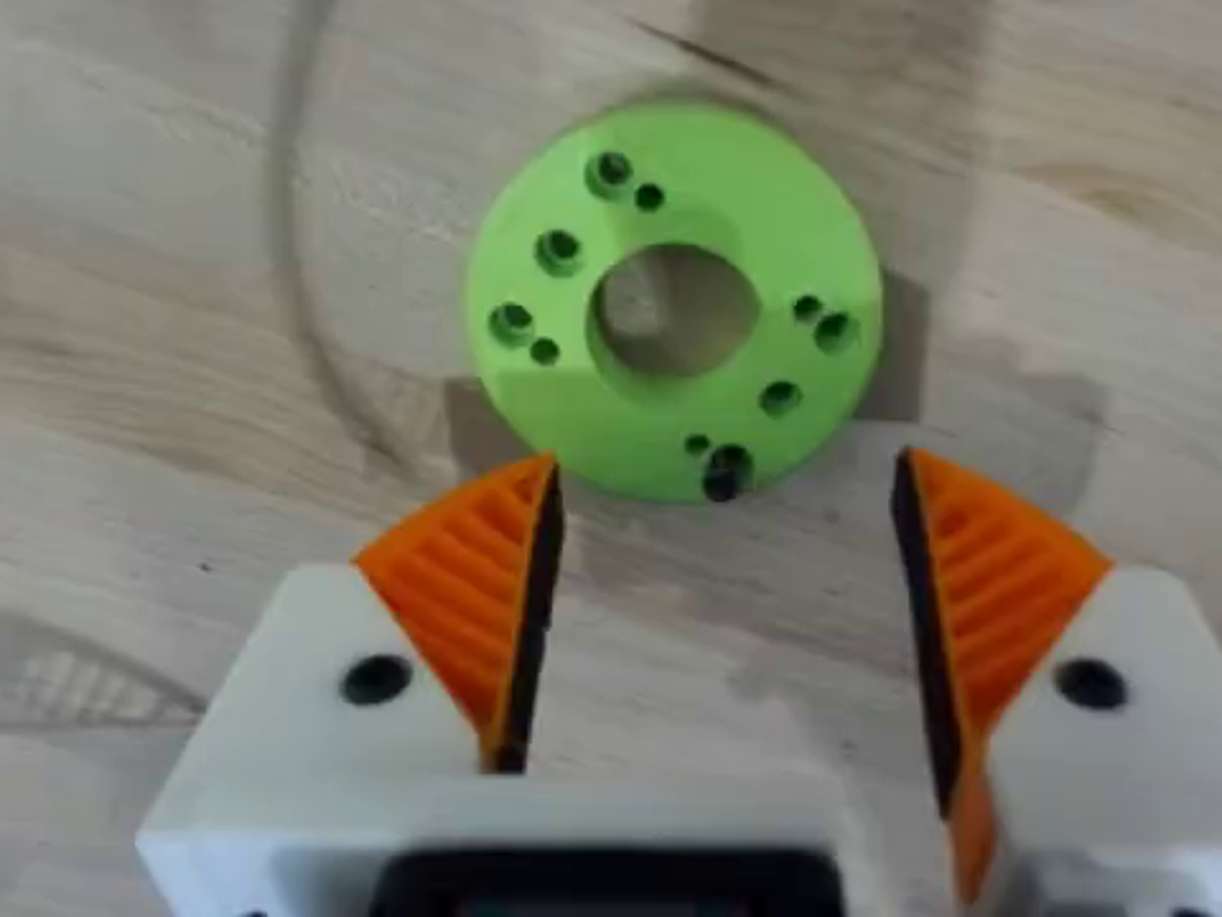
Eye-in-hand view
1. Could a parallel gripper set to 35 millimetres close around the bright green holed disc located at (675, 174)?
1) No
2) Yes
1
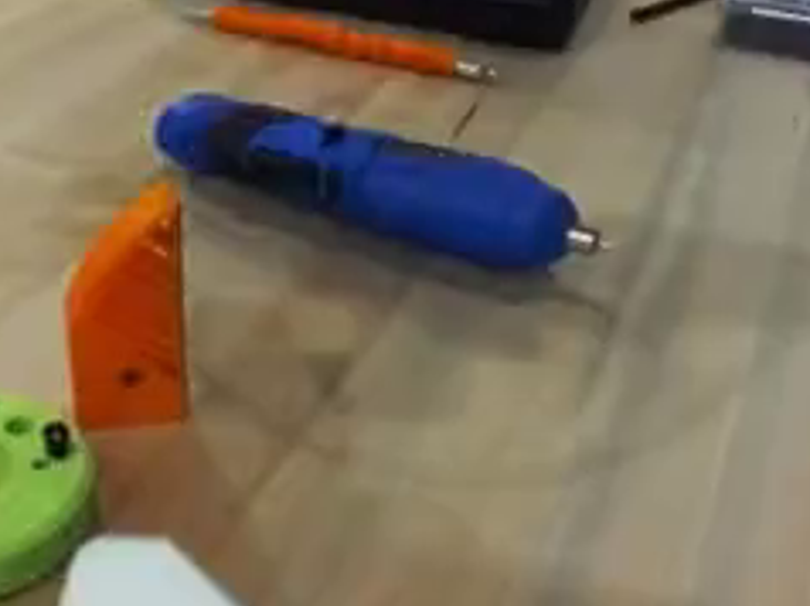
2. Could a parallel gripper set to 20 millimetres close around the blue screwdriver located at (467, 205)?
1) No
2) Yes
1
